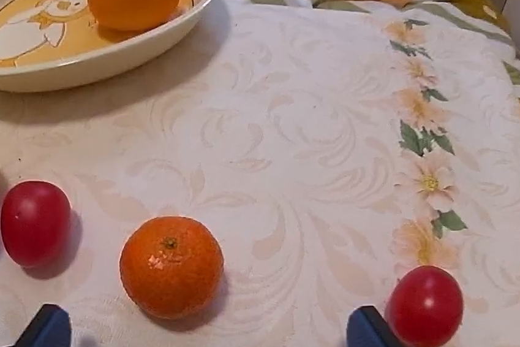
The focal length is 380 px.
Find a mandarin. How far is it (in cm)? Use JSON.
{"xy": [169, 259], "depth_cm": 11.9}
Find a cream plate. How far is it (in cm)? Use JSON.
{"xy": [23, 32], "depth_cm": 22.7}
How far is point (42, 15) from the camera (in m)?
0.238
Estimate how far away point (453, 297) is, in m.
0.115
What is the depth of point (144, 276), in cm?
12.0
